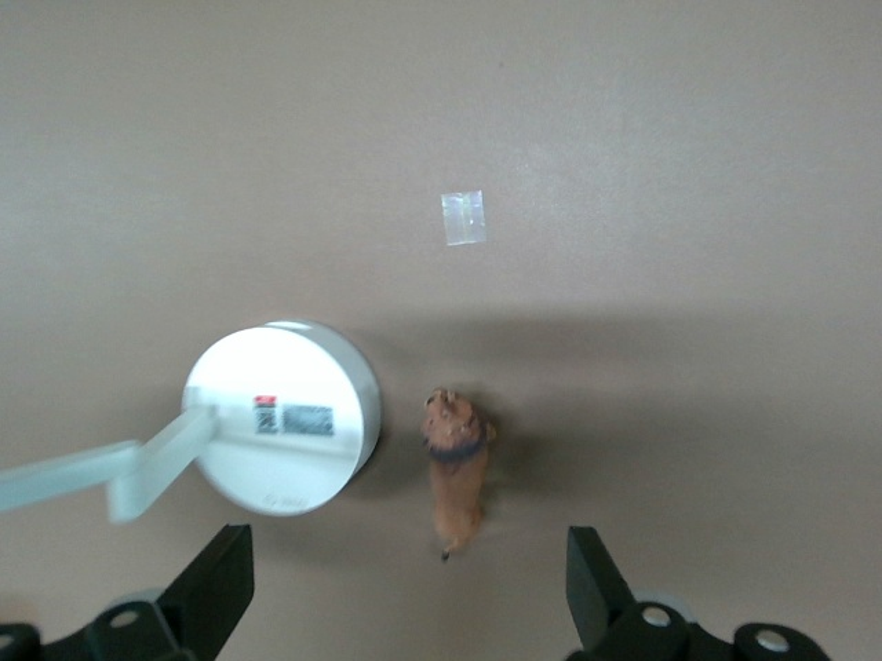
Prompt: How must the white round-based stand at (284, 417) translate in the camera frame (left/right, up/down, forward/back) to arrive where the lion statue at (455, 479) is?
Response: right 10.4 centimeters; down 2.5 centimeters; back 5.1 centimeters

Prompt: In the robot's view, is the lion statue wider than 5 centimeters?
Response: no

